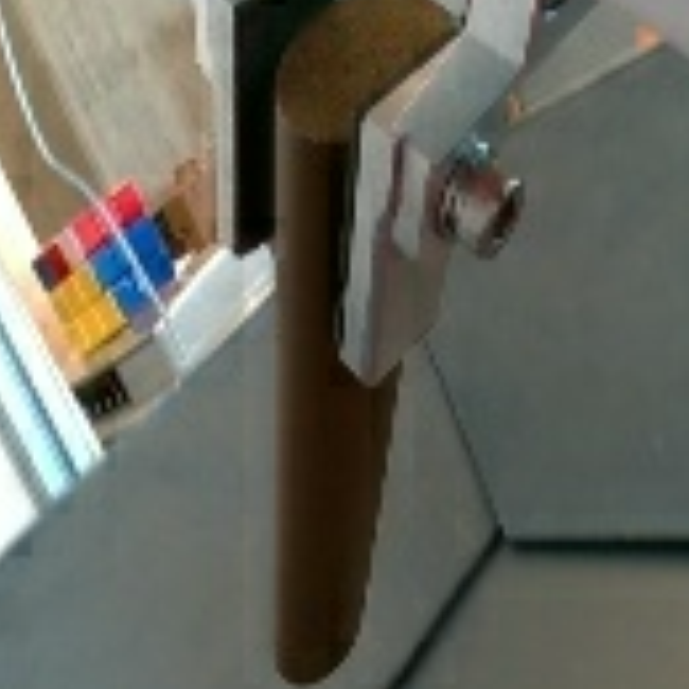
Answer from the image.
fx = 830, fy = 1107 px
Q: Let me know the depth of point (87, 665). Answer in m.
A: ~0.424 m
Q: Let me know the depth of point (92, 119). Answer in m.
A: ~2.925 m
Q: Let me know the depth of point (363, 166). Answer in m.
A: ~0.114 m
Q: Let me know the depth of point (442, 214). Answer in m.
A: ~0.111 m
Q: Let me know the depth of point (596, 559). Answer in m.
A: ~0.439 m
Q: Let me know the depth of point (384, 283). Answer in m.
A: ~0.120 m
